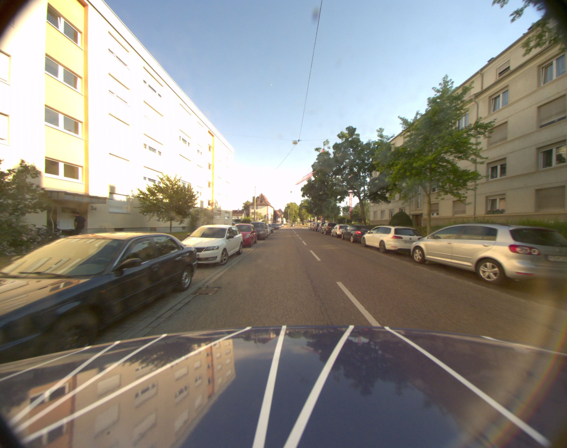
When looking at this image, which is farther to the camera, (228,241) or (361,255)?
(361,255)

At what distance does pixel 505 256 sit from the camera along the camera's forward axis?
4.74m

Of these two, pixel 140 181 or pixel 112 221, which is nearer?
pixel 112 221

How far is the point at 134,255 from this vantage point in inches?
173

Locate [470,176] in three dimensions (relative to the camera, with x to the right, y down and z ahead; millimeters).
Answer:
(11572, -3079, 12394)

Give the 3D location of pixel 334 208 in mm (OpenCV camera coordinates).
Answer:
(10843, -3799, 43606)

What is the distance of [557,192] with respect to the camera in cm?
1352

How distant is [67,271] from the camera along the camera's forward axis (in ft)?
11.1

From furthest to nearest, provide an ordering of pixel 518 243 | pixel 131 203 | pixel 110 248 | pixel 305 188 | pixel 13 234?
1. pixel 305 188
2. pixel 131 203
3. pixel 13 234
4. pixel 518 243
5. pixel 110 248

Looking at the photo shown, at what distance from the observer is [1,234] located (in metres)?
6.94

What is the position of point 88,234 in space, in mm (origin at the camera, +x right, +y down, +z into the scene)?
(-12397, 502, 12618)

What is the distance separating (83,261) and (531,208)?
24861 millimetres

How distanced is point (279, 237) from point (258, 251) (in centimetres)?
1148

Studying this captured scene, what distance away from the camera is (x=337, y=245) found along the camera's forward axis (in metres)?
13.2

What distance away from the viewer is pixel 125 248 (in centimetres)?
320

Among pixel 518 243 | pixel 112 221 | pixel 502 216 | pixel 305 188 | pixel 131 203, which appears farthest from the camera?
pixel 305 188

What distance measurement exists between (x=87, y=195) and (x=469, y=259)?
1911cm

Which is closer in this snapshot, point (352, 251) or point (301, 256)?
point (301, 256)

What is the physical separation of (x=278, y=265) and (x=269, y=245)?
6833mm

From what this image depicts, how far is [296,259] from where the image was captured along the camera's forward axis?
8.65 m

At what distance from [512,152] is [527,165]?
163cm

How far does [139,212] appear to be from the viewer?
16488 mm

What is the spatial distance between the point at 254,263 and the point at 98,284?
19.6 feet
